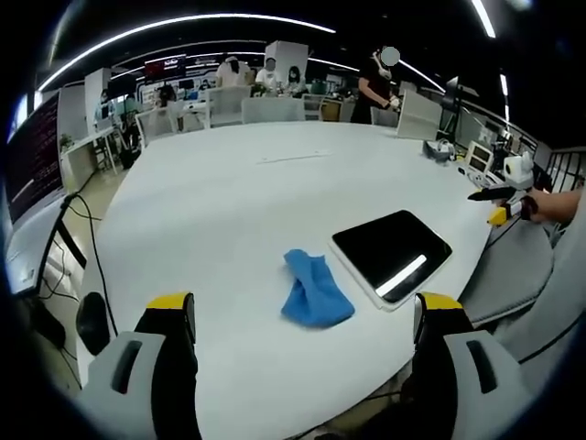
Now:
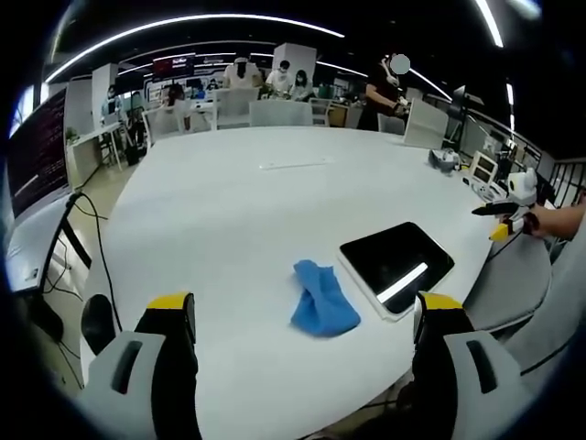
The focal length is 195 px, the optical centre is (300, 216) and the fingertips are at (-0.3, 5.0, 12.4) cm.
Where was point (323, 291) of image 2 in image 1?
[315, 281]
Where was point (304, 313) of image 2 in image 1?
[295, 303]
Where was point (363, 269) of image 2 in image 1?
[356, 258]
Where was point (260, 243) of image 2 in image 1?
[252, 235]
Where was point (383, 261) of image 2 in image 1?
[377, 250]
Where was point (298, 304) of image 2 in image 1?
[289, 295]
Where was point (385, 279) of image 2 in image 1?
[380, 267]
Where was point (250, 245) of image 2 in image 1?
[242, 238]
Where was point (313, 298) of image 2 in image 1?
[304, 287]
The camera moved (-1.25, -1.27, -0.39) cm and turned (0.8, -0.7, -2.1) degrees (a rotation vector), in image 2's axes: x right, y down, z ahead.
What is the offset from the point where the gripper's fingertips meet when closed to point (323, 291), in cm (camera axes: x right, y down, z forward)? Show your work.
Match in image 1: (315, 281)
Lens distortion: small
Corrected for the turn = (315, 281) rotated by (-0.8, 0.7, 2.1) degrees = (315, 285)
Disparity in x = 315 − 323 = -8 px, too small to triangulate
Depth ≈ 25.8 cm
Right of the camera ≈ 3.2 cm
Down from the camera ≈ 10.6 cm
Offset = (right, down, depth) − fingertips = (3.2, 10.6, 25.8) − (-0.3, 5.0, 12.4) = (3.5, 5.6, 13.4) cm
Between the fingers? no
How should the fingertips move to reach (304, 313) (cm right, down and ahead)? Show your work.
Match in image 1: (295, 303)
Lens distortion: small
Corrected for the turn = (295, 303) rotated by (-0.8, 0.7, 2.1) degrees = (294, 306)
Disparity in x = 294 − 304 = -10 px
Pixels from centre = 294 − 300 = -6 px
Depth = (focal length × move right − pixels from centre × move ahead) ÷ disparity = (195 × (-1.25) − (-6) × (-0.39)) ÷ (-10) = (-243.75 − 2.34) ÷ (-10) = -246.09 ÷ (-10) = 24.6 cm
Right of the camera ≈ 0.5 cm
Down from the camera ≈ 13.5 cm
Offset = (right, down, depth) − fingertips = (0.5, 13.5, 24.6) − (-0.3, 5.0, 12.4) = (0.8, 8.5, 12.2) cm
Between the fingers? no
